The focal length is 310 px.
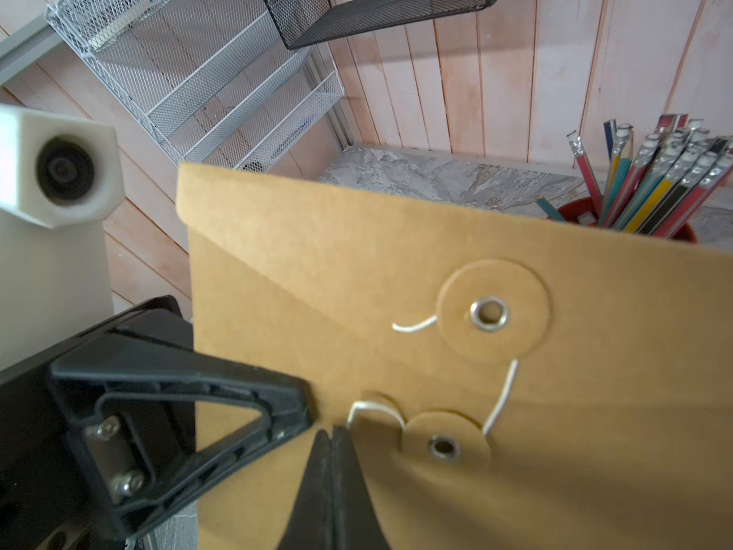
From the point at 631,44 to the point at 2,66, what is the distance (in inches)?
29.96

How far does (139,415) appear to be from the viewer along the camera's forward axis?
0.093 m

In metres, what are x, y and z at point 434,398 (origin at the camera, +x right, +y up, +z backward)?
(0.018, -0.031, -0.085)

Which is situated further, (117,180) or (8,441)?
(117,180)

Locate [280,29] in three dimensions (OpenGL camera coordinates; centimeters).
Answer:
(-14.0, 36.7, -47.4)

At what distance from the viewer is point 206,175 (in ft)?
0.243

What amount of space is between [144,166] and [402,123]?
50.1cm

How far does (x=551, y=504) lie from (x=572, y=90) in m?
0.506

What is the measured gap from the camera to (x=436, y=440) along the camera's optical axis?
3.42 inches

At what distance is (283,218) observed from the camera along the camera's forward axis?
0.249ft

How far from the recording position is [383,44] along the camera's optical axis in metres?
0.554

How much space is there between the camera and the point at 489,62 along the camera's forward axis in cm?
47.0

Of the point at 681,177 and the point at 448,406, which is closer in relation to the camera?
the point at 448,406

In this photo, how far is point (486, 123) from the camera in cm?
54.1

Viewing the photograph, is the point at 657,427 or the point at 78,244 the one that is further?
the point at 78,244

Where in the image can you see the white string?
(502,400)

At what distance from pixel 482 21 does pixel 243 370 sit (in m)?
0.533

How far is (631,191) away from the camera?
0.251m
